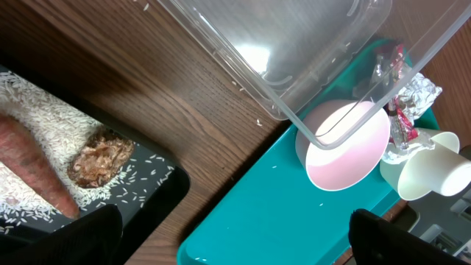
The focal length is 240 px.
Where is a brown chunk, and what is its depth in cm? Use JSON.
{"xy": [104, 155], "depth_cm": 21.8}
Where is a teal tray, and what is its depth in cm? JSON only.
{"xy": [275, 224], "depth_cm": 37.1}
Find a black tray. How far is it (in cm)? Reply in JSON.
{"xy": [143, 219], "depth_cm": 27.5}
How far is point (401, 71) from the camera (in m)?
0.198
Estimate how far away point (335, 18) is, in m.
0.263
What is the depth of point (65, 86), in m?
0.208
